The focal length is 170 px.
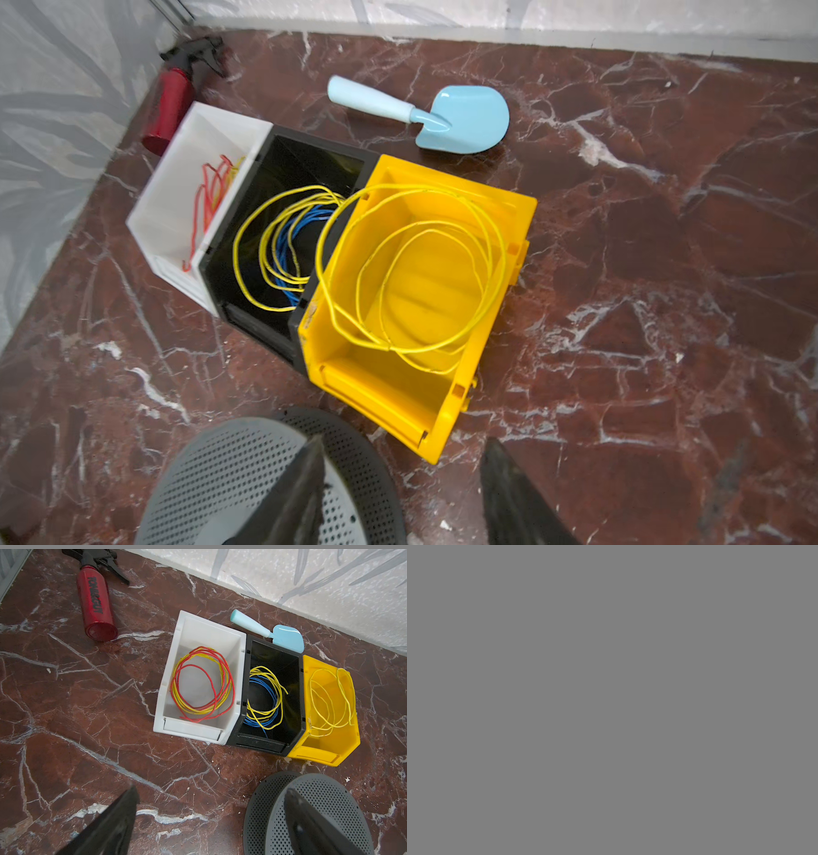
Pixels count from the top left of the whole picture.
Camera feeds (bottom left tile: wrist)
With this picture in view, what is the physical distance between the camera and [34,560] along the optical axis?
1.065 feet

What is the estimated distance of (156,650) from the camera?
1.105ft

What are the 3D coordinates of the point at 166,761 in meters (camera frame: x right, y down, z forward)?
(-0.061, 0.092, 0.288)

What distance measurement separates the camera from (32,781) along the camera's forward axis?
0.241 m

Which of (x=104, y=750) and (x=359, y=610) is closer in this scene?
(x=104, y=750)

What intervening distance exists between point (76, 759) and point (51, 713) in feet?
0.251

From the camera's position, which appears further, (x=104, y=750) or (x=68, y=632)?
(x=68, y=632)

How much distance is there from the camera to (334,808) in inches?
10.53

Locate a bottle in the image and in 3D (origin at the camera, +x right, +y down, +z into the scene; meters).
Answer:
[94,602], at (-0.174, -0.150, 0.282)

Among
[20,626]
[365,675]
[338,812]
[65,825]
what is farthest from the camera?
[365,675]

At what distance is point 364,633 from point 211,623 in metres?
0.599

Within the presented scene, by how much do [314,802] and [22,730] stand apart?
445 millimetres

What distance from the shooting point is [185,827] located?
0.270m

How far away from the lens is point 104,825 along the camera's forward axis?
0.231 ft

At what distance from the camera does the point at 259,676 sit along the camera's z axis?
14.41 inches

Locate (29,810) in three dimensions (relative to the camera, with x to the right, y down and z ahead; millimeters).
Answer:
(-227, 132, 233)

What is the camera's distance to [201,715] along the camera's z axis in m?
0.303

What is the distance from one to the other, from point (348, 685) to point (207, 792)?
13.52 inches
